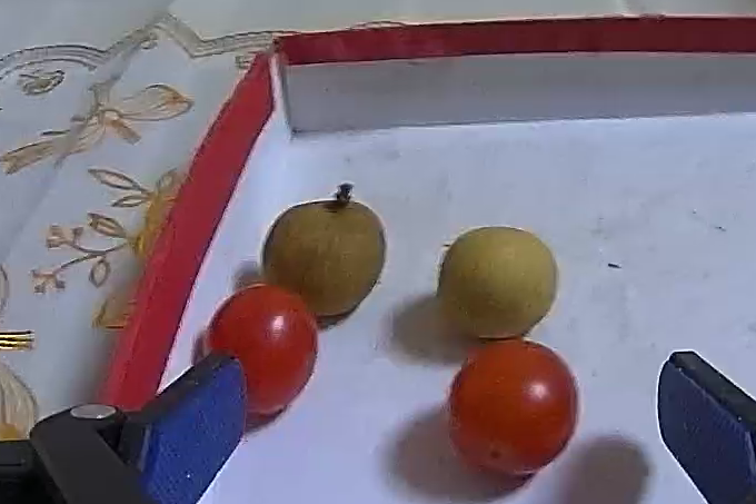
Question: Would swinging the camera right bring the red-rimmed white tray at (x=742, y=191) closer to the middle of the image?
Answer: Yes

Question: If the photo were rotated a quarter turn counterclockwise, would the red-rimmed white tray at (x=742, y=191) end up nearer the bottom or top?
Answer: Top

